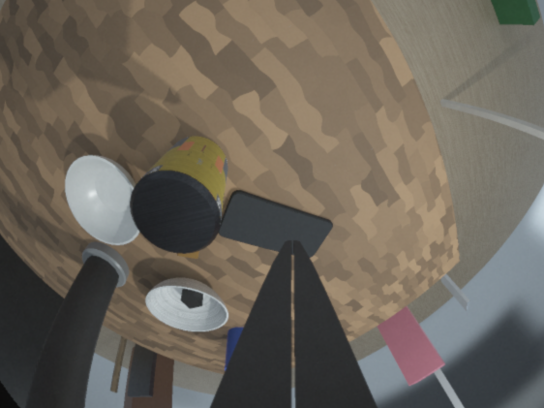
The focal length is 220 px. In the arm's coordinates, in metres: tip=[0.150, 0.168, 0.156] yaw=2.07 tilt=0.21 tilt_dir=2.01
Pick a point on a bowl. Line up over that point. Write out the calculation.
Bowl: at (102, 199)
Going straight down, the gripper lands at: (266, 159)
Error right in the image ≈ -0.232 m
Error up in the image ≈ -0.029 m
Image right, in the arm's axes = (cos(yaw), sin(yaw)) = (cos(2.07), sin(2.07)) = (-0.479, 0.878)
Image up, in the arm's axes = (-sin(yaw), cos(yaw)) = (-0.878, -0.479)
Move = error right × image right + error up × image up = -0.232 × (-0.479, 0.878) + (-0.029) × (-0.878, -0.479) = (0.137, -0.190) m
New position = tip + move = (0.150, 0.168) + (0.137, -0.190) = (0.287, -0.022) m
Distance to move = √(0.137² + (-0.190)²) = 0.234 m
Lined up already (within 0.02 m)? 0.234 ≥ 0.02, so no
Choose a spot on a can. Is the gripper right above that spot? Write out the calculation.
Can: at (182, 197)
Going straight down, the gripper lands at: (266, 159)
Error right in the image ≈ -0.068 m
Error up in the image ≈ 0.018 m (measured parallel to the ground, though from here the point appears below the landing spot)
Image right, in the arm's axes = (cos(yaw), sin(yaw)) = (cos(2.07), sin(2.07)) = (-0.479, 0.878)
Image up, in the arm's axes = (-sin(yaw), cos(yaw)) = (-0.878, -0.479)
Move = error right × image right + error up × image up = -0.068 × (-0.479, 0.878) + 0.018 × (-0.878, -0.479) = (0.017, -0.068) m
New position = tip + move = (0.150, 0.168) + (0.017, -0.068) = (0.167, 0.100) m
Distance to move = √(0.017² + (-0.068)²) = 0.070 m
Lined up (within 0.02 m)? 0.070 ≥ 0.02, so no
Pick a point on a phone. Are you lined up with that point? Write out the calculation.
Phone: at (271, 224)
Going straight down, the gripper lands at: (266, 159)
Error right in the image ≈ 0.002 m
Error up in the image ≈ -0.086 m
Image right, in the arm's axes = (cos(yaw), sin(yaw)) = (cos(2.07), sin(2.07)) = (-0.479, 0.878)
Image up, in the arm's axes = (-sin(yaw), cos(yaw)) = (-0.878, -0.479)
Move = error right × image right + error up × image up = 0.002 × (-0.479, 0.878) + (-0.086) × (-0.878, -0.479) = (0.075, 0.043) m
New position = tip + move = (0.150, 0.168) + (0.075, 0.043) = (0.225, 0.211) m
Distance to move = √(0.075² + 0.043²) = 0.086 m
Lined up (within 0.02 m)? 0.086 ≥ 0.02, so no
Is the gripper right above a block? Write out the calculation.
Block: at (192, 298)
Going straight down, the gripper lands at: (266, 159)
Error right in the image ≈ -0.136 m
Error up in the image ≈ -0.203 m
Image right, in the arm's axes = (cos(yaw), sin(yaw)) = (cos(2.07), sin(2.07)) = (-0.479, 0.878)
Image up, in the arm's axes = (-sin(yaw), cos(yaw)) = (-0.878, -0.479)
Move = error right × image right + error up × image up = -0.136 × (-0.479, 0.878) + (-0.203) × (-0.878, -0.479) = (0.243, -0.022) m
New position = tip + move = (0.150, 0.168) + (0.243, -0.022) = (0.393, 0.146) m
Distance to move = √(0.243² + (-0.022)²) = 0.244 m
Lined up (within 0.02 m)? 0.244 ≥ 0.02, so no
